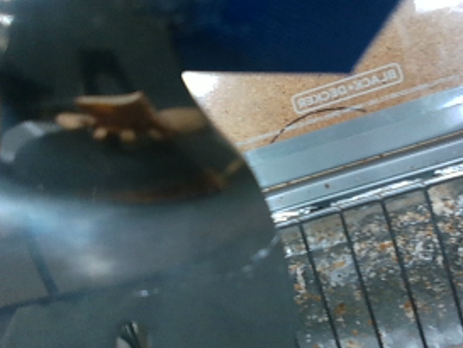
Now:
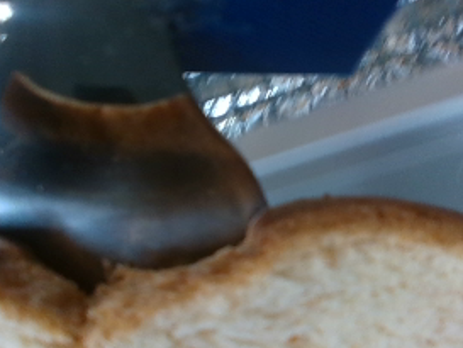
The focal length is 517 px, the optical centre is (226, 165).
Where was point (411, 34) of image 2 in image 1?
[458, 196]
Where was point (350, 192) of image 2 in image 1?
out of view
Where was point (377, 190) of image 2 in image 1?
out of view
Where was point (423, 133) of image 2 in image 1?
out of view
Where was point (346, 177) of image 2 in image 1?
out of view
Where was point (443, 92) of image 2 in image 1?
out of view
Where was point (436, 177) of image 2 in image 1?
out of view
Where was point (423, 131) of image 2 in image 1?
out of view
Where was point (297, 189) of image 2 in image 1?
out of view
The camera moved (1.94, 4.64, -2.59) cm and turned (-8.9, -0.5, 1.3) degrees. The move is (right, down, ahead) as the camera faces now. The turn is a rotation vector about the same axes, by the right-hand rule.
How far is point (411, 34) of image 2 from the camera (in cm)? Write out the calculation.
In image 1: (458, 196)
Lens distortion: small
Without the rotation = (458, 196) rotated by (8.9, 0.5, -1.3) degrees = (464, 110)
Shift in y = 110 - 34 = 76 px
Pixels from centre = 110 - 165 = -55 px
Depth = (focal length * move down - pixels from centre * move ahead) / shift = (517 * 4.64 - (-55) * (-2.59)) / 76 = (2398.88 - 142.45) / 76 = 2256.43 / 76 = 29.7 cm
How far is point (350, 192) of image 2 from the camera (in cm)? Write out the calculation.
In image 1: out of view, so can't triangulate
Estimated depth: about 15.2 cm
